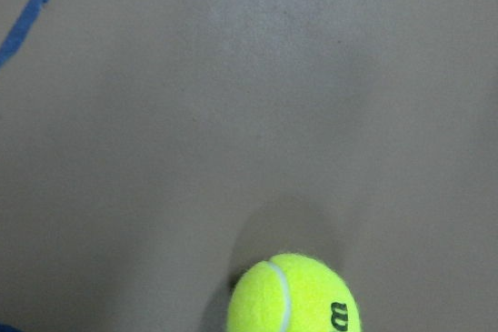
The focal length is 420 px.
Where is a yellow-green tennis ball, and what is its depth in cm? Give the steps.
Position in the image: (289, 294)
Endpoints: (233, 293), (350, 293)
Apparent span = 350 - 233 = 117 px
Actual span ≈ 6.1 cm
Depth = focal length × actual span / apparent span = 420 × 6.1 / 117 = 21.9 cm
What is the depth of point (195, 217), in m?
0.26
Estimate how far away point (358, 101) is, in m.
0.27
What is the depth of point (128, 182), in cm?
25.4
